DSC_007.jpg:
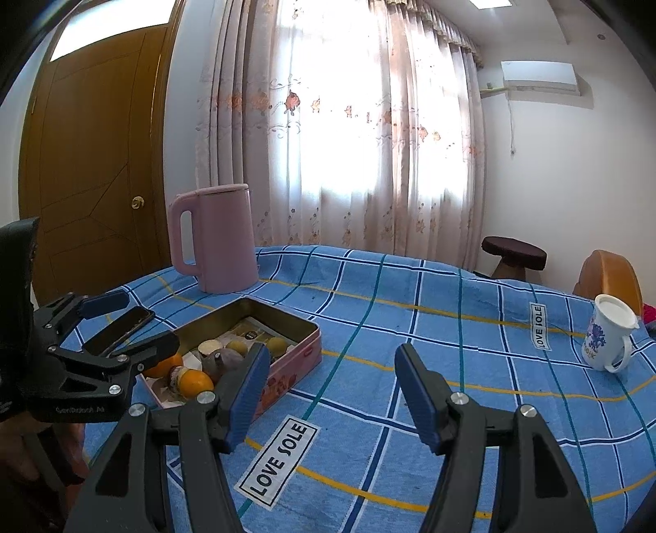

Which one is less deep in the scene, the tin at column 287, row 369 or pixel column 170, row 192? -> the tin at column 287, row 369
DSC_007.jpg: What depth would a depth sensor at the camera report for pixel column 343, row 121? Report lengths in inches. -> ~44.7 inches
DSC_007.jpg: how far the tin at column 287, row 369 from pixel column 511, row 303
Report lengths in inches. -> ~14.6 inches
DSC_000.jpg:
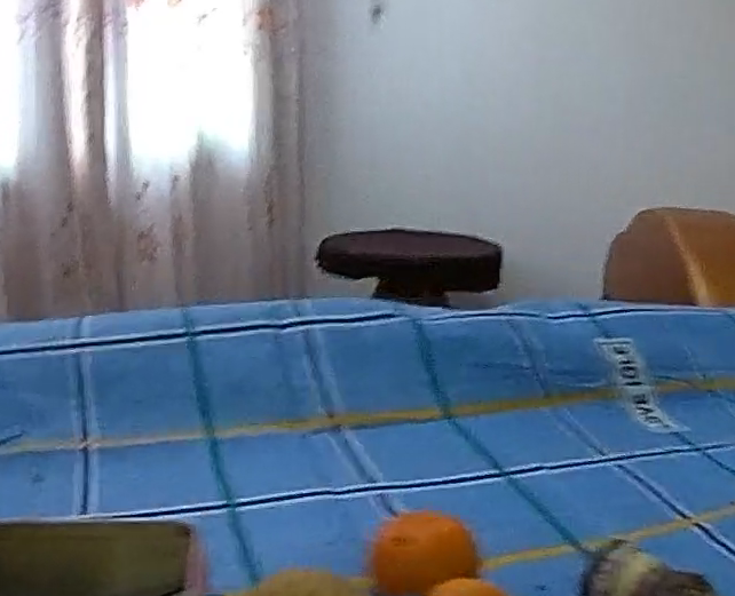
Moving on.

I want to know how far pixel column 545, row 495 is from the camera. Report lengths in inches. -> ~14.2 inches
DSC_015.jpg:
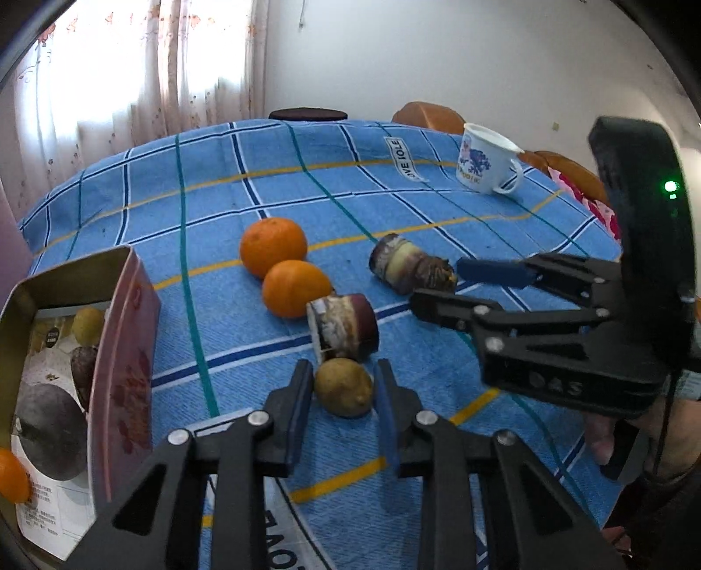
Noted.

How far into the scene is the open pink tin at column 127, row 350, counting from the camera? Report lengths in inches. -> ~3.9 inches
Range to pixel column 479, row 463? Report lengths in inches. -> ~2.4 inches
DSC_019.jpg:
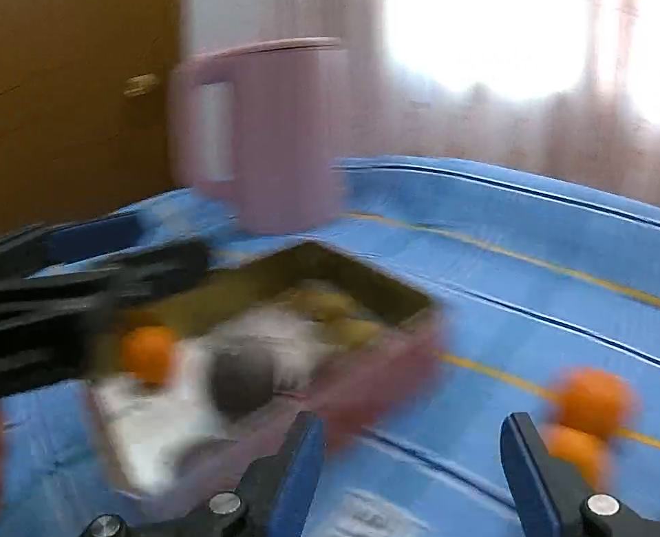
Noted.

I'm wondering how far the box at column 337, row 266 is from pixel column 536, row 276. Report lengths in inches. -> ~6.8 inches
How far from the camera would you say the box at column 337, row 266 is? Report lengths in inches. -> ~12.7 inches
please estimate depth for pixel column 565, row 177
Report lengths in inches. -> ~48.8 inches
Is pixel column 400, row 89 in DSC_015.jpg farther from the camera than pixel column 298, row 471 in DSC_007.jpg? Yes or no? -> yes
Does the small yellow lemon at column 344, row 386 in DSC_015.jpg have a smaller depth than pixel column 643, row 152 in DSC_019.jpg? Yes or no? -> yes
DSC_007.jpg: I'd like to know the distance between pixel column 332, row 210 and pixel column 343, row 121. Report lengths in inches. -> ~19.8 inches
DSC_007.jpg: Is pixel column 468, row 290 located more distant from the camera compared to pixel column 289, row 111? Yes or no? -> no
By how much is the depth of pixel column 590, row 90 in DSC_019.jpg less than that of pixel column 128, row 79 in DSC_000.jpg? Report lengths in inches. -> 21.1 inches
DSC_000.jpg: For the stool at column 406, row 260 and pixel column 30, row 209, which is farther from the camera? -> the stool at column 406, row 260
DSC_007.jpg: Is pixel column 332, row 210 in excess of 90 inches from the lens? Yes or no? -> no
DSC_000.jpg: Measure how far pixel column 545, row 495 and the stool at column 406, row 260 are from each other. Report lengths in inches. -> ~70.9 inches
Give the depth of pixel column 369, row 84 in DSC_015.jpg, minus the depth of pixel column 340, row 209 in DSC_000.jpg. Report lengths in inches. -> -37.6 inches
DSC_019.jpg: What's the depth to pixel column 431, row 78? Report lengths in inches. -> ~40.5 inches
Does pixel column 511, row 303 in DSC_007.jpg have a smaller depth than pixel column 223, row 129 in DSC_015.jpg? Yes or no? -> no
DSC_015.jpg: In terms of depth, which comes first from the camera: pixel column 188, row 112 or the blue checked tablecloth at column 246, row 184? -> the blue checked tablecloth at column 246, row 184
